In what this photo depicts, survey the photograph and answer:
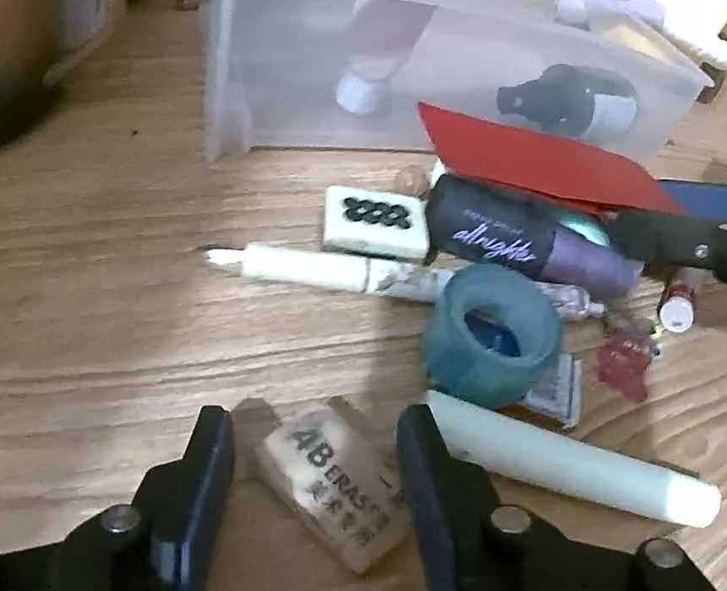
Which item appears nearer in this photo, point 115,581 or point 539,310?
point 115,581

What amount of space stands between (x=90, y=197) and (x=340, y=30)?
0.108 metres

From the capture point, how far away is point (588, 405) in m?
0.162

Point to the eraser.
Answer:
(335, 486)

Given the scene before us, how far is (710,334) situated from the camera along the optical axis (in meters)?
0.203

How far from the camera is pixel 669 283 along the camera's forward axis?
203 mm

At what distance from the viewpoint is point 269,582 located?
108 mm

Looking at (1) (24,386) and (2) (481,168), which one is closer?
(1) (24,386)

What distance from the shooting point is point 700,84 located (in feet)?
0.733

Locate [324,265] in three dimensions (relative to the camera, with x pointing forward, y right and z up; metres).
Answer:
(0.160, -0.012, 0.009)

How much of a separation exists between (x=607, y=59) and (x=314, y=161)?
5.54 inches

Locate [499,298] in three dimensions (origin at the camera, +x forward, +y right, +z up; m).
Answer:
(0.153, 0.041, -0.001)

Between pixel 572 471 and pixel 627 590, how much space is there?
69 mm

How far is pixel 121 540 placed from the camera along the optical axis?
0.065 metres

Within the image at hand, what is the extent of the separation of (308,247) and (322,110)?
5.8 cm

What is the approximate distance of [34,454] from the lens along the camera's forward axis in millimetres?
110

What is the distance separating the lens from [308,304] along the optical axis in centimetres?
16.2

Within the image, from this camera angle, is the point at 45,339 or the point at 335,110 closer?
the point at 45,339
